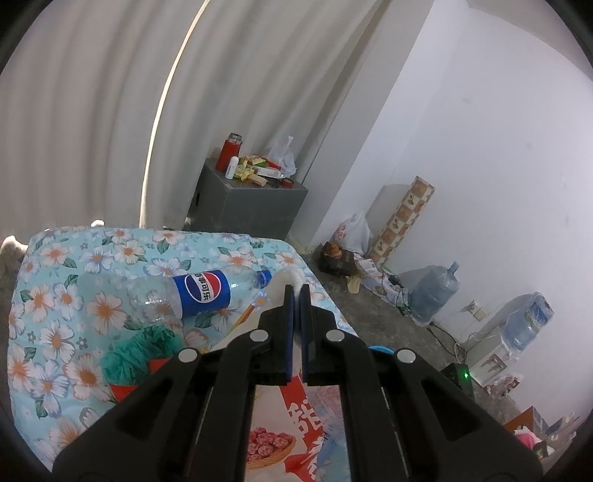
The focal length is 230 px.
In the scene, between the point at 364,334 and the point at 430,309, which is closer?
the point at 364,334

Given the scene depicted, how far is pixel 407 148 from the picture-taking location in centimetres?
152.5

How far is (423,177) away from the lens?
147.8 centimetres

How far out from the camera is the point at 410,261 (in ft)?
5.270

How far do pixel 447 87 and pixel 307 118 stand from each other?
1164 millimetres

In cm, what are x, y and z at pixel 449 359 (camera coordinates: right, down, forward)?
(105.3, 84.7, 116.7)

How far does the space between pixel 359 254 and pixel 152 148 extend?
141.6 centimetres

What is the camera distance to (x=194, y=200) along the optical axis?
44.27 inches

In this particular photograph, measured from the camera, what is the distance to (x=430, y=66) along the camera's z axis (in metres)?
1.028

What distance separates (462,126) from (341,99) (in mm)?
928

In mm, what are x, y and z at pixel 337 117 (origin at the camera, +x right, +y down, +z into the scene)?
(242, -751, 1280)

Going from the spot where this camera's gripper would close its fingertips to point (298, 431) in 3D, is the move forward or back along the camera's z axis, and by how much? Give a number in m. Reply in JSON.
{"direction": "forward", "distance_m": 0.048}

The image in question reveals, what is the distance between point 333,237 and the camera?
1.618m

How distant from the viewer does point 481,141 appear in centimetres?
113.3

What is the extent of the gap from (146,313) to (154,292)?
0.124 ft

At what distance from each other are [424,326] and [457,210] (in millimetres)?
860

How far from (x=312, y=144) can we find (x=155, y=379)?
1.532 m

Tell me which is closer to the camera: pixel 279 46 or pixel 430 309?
pixel 279 46

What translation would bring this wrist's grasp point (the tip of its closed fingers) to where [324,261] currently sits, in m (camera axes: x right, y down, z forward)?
(0.161, 0.114, 1.294)

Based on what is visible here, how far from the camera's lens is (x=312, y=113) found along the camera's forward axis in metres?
1.335

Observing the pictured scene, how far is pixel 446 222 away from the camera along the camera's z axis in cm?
140.1

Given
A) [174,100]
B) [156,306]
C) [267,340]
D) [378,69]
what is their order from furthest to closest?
[378,69] > [174,100] > [156,306] > [267,340]

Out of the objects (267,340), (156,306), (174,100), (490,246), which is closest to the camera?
(267,340)

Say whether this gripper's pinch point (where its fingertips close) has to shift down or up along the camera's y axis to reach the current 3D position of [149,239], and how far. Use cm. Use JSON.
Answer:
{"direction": "up", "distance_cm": 3.0}

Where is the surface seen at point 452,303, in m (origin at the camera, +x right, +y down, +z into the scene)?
(1.166, 0.498, 1.397)

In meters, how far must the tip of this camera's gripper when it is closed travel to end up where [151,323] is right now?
0.249

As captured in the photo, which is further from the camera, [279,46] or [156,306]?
[279,46]
